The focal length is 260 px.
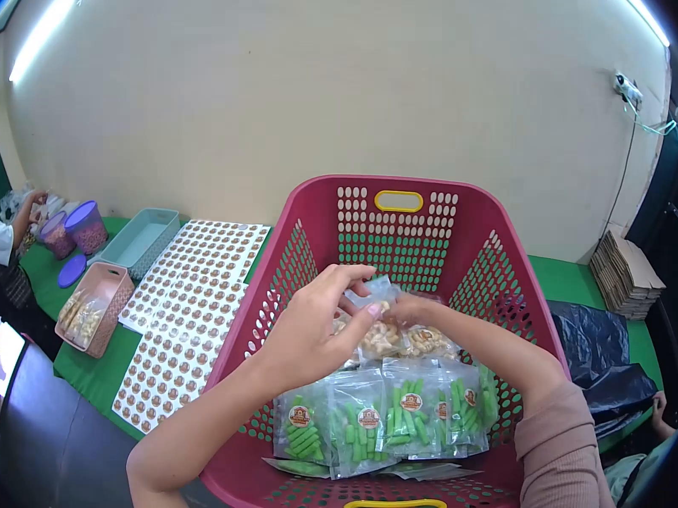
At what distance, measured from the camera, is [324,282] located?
20.2 centimetres

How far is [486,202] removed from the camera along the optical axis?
1.480ft

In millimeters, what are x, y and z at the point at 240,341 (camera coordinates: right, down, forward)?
(-116, 105, 282)

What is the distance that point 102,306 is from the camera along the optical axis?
506mm

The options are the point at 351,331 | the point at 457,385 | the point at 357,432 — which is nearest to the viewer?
the point at 351,331

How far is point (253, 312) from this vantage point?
1.033 ft

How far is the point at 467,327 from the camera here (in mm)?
304

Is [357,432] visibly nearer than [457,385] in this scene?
Yes

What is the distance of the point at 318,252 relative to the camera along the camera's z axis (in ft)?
1.88

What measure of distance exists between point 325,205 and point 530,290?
0.42m

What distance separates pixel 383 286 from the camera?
532 millimetres

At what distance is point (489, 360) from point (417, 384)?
14.9 centimetres

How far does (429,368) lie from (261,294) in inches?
12.01

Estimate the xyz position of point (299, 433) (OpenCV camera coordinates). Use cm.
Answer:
(-5.4, 26.1, 30.8)

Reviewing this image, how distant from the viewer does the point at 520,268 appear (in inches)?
13.97

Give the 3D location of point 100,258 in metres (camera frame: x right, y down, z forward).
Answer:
(-0.867, 0.025, 0.650)

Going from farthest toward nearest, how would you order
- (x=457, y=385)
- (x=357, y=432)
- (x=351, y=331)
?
(x=457, y=385)
(x=357, y=432)
(x=351, y=331)

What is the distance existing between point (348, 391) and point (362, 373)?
4.5 cm

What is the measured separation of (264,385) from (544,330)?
35.6 cm

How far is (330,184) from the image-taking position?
518mm

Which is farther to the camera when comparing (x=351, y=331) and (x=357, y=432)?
(x=357, y=432)

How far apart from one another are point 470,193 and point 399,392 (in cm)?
39.8
